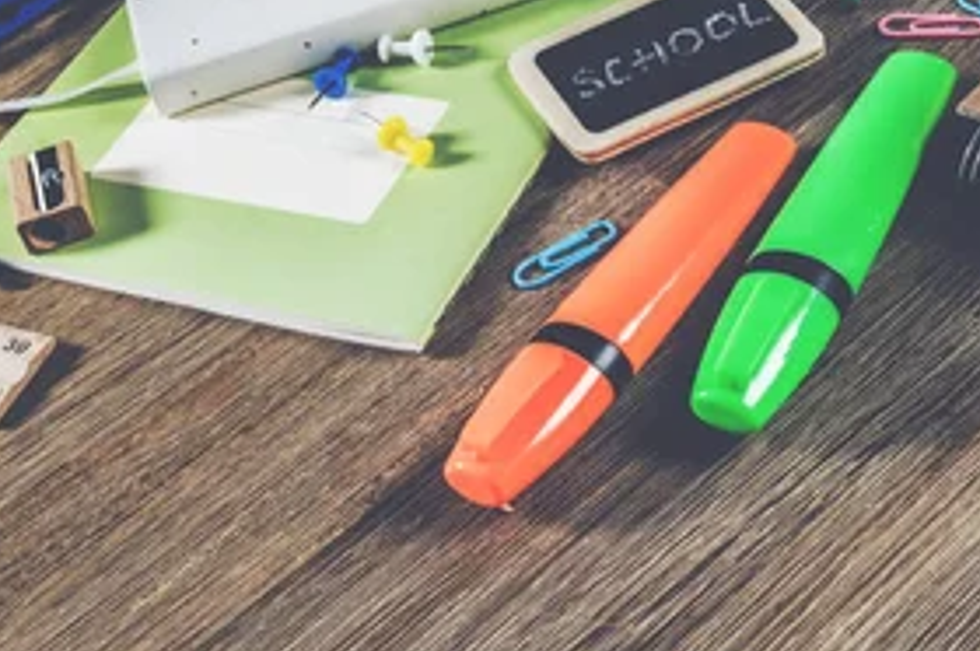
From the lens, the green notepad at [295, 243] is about 32.7 in away.
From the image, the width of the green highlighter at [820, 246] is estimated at 1.1 in.
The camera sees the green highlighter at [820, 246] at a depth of 31.0 in.
